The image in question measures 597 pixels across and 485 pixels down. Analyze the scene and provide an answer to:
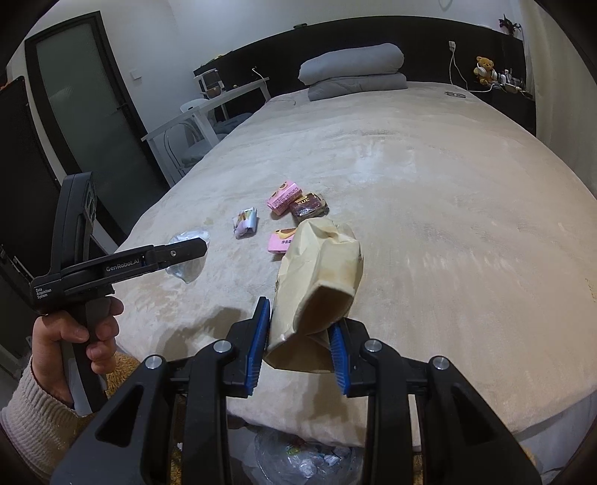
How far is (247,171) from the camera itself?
59.1 centimetres

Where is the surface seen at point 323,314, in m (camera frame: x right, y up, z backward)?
(0.011, -0.026, -0.087)

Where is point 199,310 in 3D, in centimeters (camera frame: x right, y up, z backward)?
(-15.2, -9.9, -33.1)

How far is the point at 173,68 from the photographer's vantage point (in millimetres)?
1338

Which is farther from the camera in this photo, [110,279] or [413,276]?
[413,276]

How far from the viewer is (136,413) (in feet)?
0.15

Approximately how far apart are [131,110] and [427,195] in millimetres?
1818

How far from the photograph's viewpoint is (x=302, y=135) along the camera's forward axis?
68.3 cm

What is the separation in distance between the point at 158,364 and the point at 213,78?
1905 millimetres

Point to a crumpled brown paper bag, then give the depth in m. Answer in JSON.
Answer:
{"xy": [317, 284], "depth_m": 0.083}

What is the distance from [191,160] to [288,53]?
116.2cm

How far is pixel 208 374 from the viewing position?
0.06 m

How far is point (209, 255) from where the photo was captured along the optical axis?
0.41 metres

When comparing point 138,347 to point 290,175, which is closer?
point 138,347

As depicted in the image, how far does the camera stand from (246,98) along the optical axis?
5.652 ft

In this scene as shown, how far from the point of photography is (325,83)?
1136 millimetres

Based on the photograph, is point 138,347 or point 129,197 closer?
point 138,347

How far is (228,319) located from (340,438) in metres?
0.22
